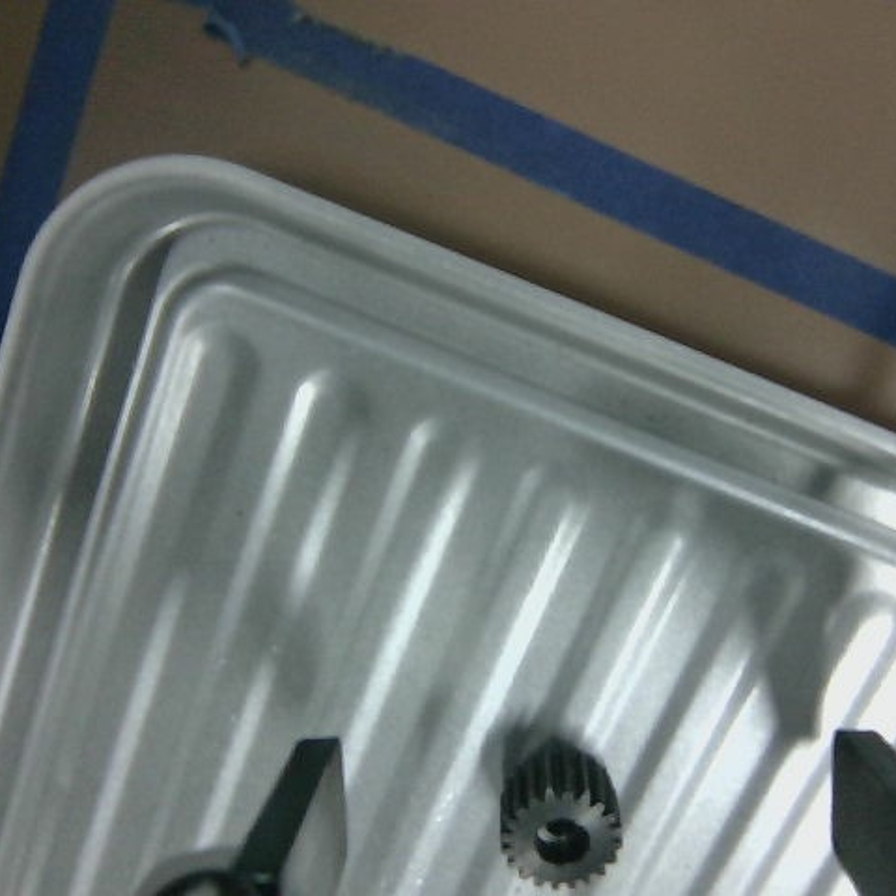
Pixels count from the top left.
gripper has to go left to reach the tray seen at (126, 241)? Yes.
